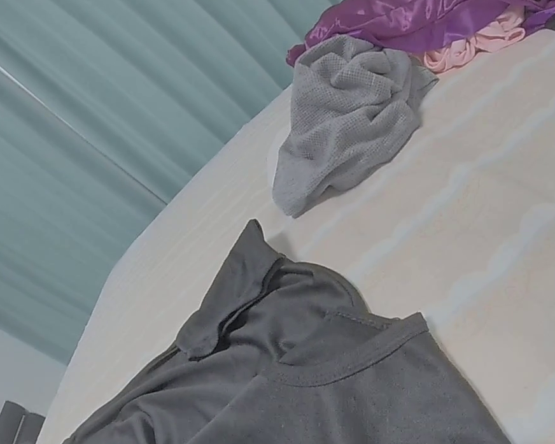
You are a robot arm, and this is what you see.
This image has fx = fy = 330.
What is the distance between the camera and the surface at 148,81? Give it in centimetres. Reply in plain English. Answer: From the viewpoint of this photo, the surface at 148,81 is 143.1 cm away.
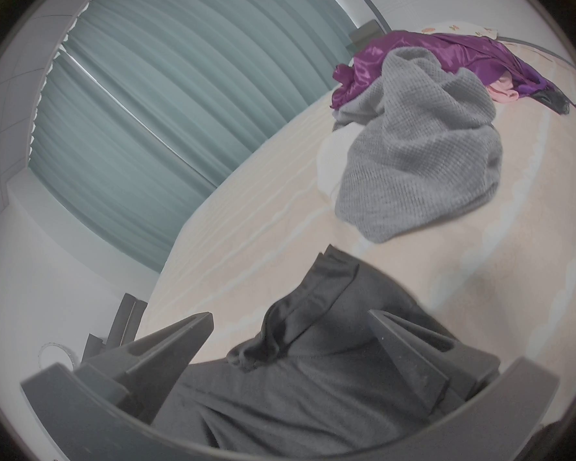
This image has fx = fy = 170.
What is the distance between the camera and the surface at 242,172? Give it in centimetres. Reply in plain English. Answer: From the viewpoint of this photo, the surface at 242,172 is 75.3 cm away.
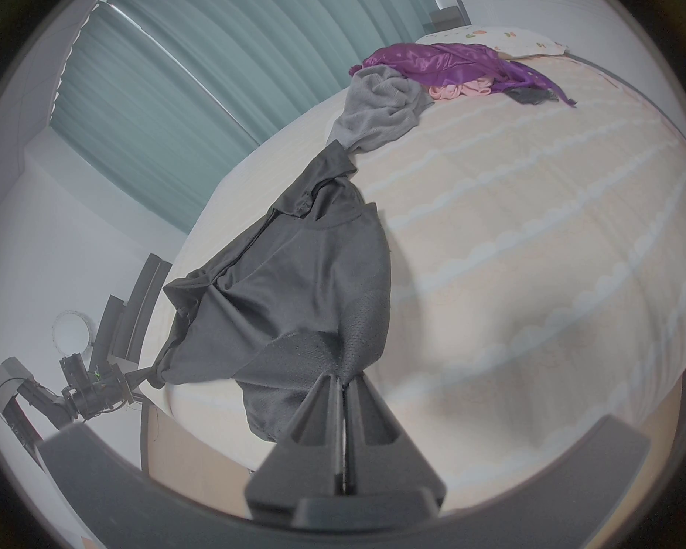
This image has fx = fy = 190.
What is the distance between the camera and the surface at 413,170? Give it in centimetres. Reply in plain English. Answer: From the viewpoint of this photo, the surface at 413,170 is 22.1 cm away.
